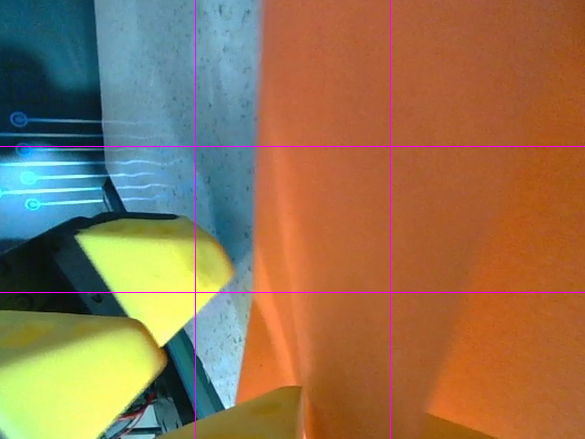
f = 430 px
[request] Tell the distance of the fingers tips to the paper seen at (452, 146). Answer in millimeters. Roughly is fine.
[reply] 62 millimetres in a straight line.
